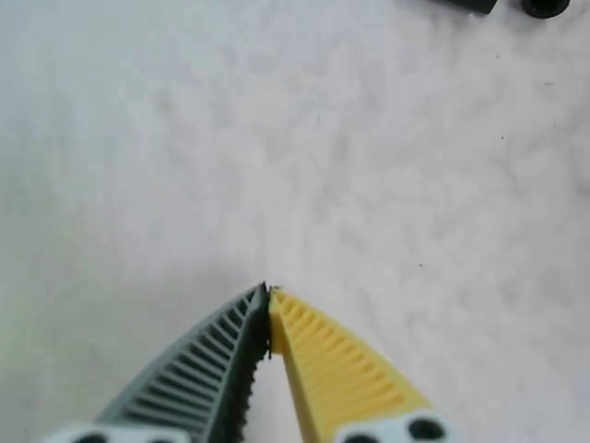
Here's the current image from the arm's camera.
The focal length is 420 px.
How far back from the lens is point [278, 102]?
Somewhere near 0.175 m.
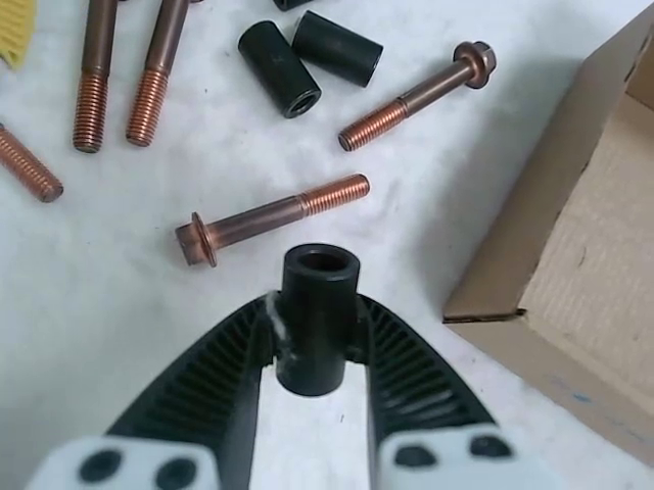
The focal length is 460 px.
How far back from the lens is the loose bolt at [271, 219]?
Somewhere near 0.170 m.
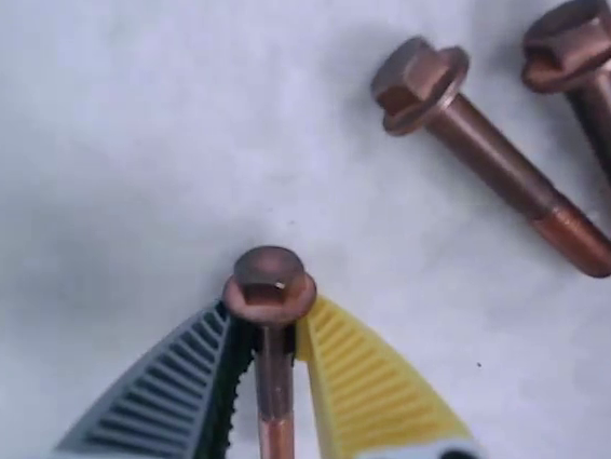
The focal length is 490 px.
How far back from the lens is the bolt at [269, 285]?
Somewhere near 0.106 m.
